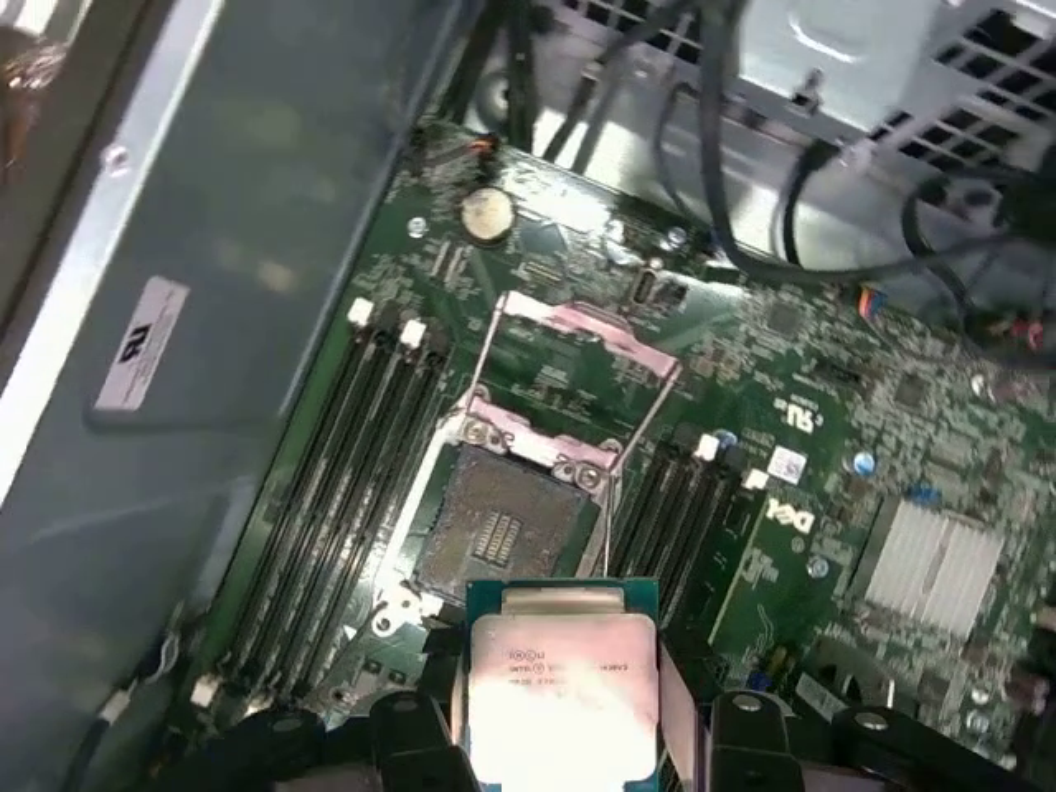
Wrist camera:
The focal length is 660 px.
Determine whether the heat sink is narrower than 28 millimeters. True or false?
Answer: false
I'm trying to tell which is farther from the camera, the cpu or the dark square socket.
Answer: dark square socket
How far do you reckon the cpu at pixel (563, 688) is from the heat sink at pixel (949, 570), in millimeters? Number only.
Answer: 183
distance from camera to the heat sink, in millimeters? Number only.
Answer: 246
